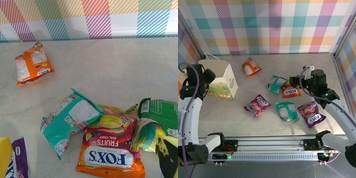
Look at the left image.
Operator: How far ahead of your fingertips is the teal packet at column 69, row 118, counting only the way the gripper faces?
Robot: Approx. 0.20 m
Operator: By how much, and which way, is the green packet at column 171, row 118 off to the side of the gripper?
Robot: 0.18 m to the right
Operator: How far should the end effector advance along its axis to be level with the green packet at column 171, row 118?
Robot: Approx. 0.16 m
